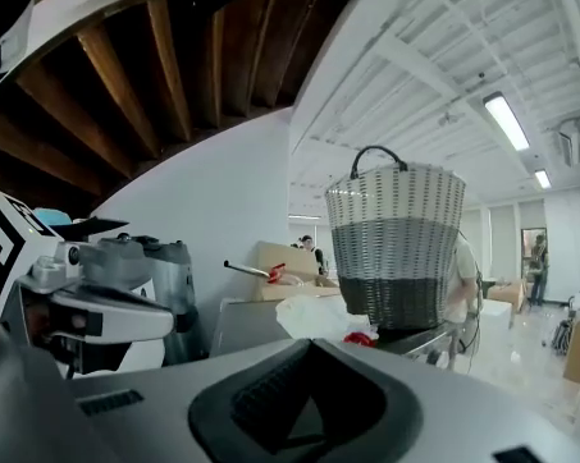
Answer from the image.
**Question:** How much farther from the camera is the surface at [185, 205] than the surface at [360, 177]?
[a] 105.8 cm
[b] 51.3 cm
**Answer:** a

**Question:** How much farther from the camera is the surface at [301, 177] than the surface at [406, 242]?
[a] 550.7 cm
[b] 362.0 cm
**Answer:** b

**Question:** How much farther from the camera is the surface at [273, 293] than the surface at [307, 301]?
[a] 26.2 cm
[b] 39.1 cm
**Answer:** b

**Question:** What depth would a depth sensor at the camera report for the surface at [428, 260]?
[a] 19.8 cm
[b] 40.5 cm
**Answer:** b

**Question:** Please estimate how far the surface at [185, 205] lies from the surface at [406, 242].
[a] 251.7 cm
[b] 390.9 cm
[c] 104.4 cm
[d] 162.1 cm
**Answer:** d

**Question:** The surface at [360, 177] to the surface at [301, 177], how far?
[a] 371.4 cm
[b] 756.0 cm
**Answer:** a

